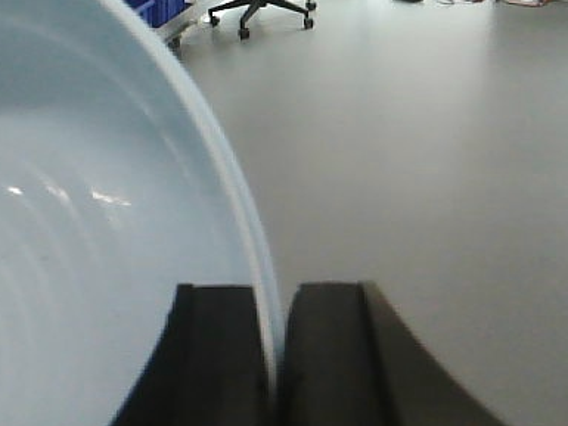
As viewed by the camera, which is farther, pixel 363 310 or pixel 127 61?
pixel 127 61

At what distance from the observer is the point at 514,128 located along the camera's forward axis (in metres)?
2.429

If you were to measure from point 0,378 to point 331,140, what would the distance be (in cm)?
243.8

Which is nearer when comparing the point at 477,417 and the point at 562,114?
the point at 477,417

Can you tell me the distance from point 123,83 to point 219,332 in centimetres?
7.3

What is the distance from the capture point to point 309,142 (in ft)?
8.497

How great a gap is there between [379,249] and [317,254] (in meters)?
0.165

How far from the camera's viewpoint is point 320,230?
6.824 feet

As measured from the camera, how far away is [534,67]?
285.9 cm

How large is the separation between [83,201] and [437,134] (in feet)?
7.872

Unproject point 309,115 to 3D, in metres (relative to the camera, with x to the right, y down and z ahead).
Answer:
(0.098, -0.376, 2.796)

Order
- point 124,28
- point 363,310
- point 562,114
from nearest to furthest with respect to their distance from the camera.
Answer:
point 363,310
point 124,28
point 562,114

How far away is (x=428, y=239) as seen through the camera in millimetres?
1966

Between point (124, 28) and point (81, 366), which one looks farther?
point (81, 366)

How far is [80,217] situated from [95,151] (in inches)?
0.61

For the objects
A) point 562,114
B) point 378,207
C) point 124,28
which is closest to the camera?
point 124,28

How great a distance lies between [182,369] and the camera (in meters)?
0.093

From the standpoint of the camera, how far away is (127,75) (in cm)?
14.9

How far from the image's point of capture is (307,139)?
2.613 meters

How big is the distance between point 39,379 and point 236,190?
0.219 ft

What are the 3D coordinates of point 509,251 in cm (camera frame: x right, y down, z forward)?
(56.8, 9.4, 187.2)

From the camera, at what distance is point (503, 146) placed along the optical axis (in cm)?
233.4

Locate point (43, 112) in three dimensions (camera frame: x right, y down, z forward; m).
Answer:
(-0.056, -0.023, 0.167)
